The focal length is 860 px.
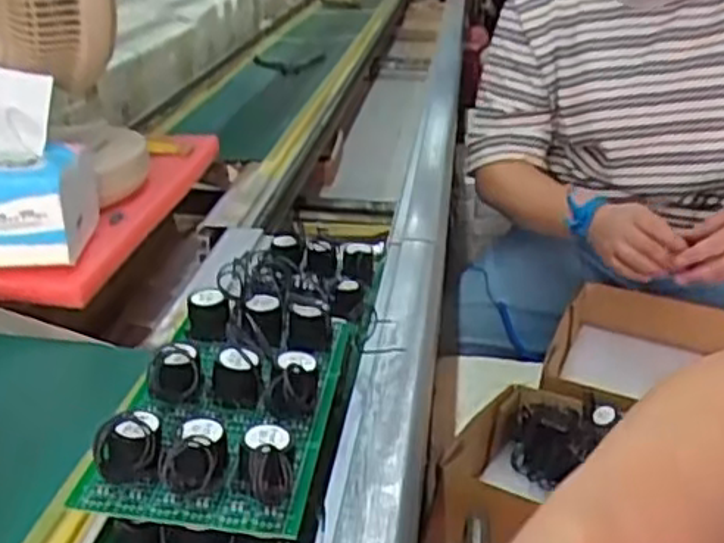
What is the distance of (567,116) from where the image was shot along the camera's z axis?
40.85 inches

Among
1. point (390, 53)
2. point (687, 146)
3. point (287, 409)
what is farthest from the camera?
point (390, 53)

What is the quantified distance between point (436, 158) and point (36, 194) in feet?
1.560

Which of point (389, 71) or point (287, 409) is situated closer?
point (287, 409)

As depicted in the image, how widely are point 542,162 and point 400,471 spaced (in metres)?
0.683

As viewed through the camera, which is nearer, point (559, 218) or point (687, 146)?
point (687, 146)

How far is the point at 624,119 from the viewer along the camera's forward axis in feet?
3.282

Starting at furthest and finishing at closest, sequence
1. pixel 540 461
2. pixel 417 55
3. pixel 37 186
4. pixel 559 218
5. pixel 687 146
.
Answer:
pixel 417 55
pixel 559 218
pixel 687 146
pixel 540 461
pixel 37 186

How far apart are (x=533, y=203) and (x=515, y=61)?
0.179 m

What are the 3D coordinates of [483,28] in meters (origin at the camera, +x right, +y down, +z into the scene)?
(0.298, -0.598, 2.129)

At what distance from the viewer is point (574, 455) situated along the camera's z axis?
74.4 centimetres

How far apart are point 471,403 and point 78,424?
498 mm

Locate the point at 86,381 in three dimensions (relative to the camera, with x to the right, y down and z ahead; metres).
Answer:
(-0.183, 0.073, 0.559)

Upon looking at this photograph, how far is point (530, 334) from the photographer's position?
3.524ft

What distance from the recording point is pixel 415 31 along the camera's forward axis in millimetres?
1741

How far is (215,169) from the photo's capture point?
3.024 ft

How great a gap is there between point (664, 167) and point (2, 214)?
73.2 cm

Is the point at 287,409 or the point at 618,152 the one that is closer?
the point at 287,409

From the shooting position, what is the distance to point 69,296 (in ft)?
2.001

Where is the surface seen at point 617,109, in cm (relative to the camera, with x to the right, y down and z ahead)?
(29.3, -18.6, 100.2)

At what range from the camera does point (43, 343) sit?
577mm

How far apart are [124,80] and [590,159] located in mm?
688

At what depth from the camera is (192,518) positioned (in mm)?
380
